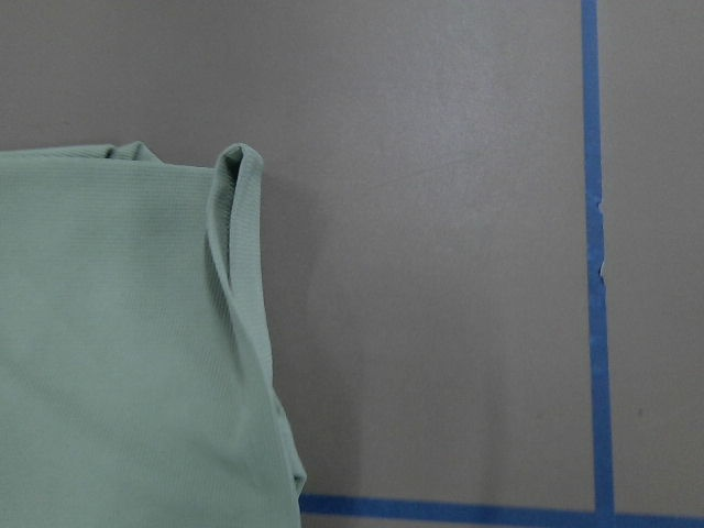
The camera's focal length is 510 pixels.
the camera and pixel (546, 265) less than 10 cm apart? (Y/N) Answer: N
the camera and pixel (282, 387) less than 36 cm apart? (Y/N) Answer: Y
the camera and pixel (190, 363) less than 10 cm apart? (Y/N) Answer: N
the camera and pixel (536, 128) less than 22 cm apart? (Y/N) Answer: N
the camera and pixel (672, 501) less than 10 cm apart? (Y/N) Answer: N
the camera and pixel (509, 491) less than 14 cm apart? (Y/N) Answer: N
